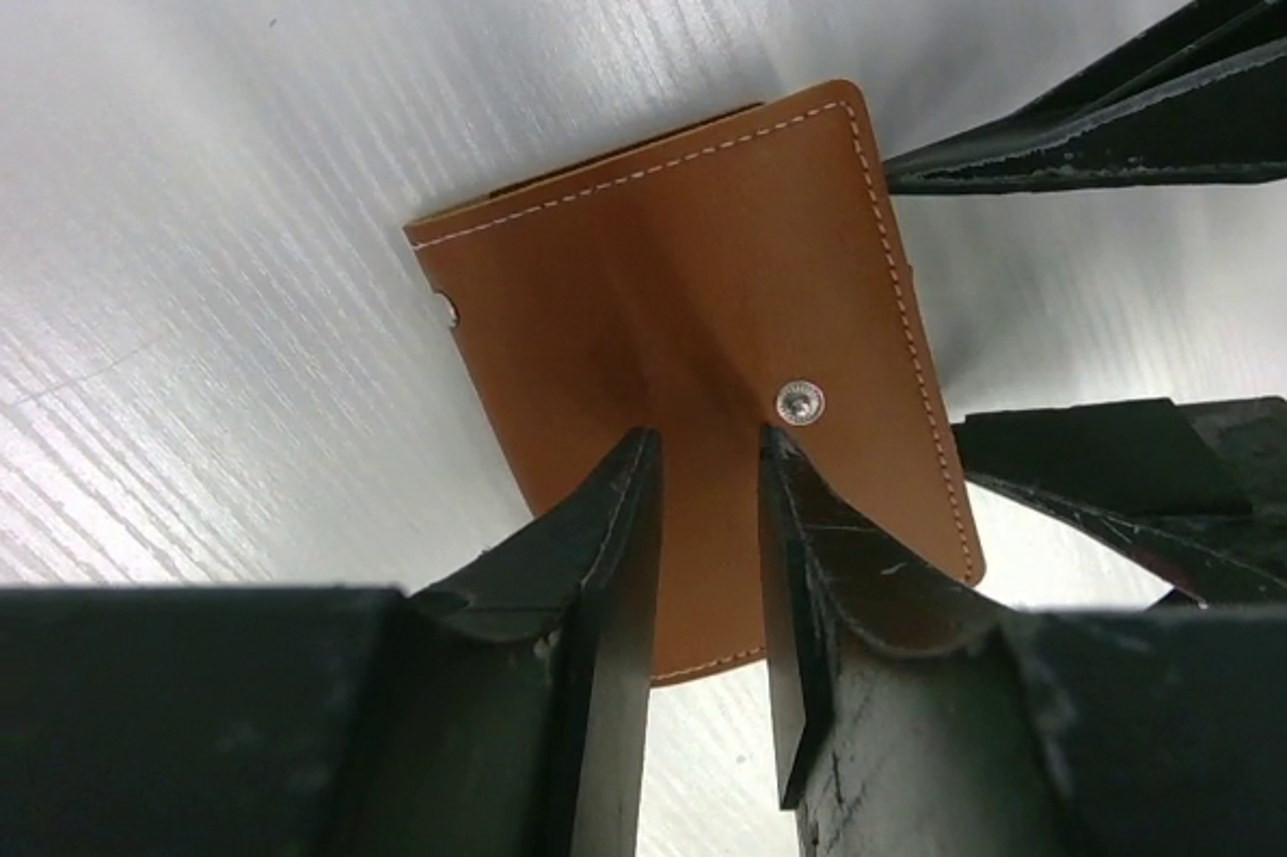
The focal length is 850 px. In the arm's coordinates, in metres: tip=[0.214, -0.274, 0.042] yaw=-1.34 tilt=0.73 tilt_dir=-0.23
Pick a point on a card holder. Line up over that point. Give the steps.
Card holder: pixel (692, 275)
Spot straight below the gripper: (697, 439)
Error right in the image ≈ -0.001 m
Error up in the image ≈ 0.030 m
Image right, in the arm's axes = (cos(yaw), sin(yaw)) = (cos(-1.34), sin(-1.34)) = (0.229, -0.973)
Image up, in the arm's axes = (-sin(yaw), cos(yaw)) = (0.973, 0.229)
Move = error right · image right + error up · image up = -0.001 · (0.229, -0.973) + 0.030 · (0.973, 0.229) = (0.029, 0.008) m
Goal = tip + move = (0.214, -0.274) + (0.029, 0.008) = (0.243, -0.266) m
Length of the move = √(0.029² + 0.008²) = 0.030 m
Already lined up (within 0.02 m)? 0.030 ≥ 0.02, so no
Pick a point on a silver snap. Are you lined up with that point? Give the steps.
Silver snap: pixel (797, 400)
Spot straight below the gripper: (697, 439)
Error right in the image ≈ 0.019 m
Error up in the image ≈ 0.006 m
Image right, in the arm's axes = (cos(yaw), sin(yaw)) = (cos(-1.34), sin(-1.34)) = (0.229, -0.973)
Image up, in the arm's axes = (-sin(yaw), cos(yaw)) = (0.973, 0.229)
Move = error right · image right + error up · image up = 0.019 · (0.229, -0.973) + 0.006 · (0.973, 0.229) = (0.010, -0.017) m
Goal = tip + move = (0.214, -0.274) + (0.010, -0.017) = (0.224, -0.291) m
Length of the move = √(0.010² + (-0.017)²) = 0.01972 m
Lined up (within 0.02 m)? 0.01972 < 0.02, so yes
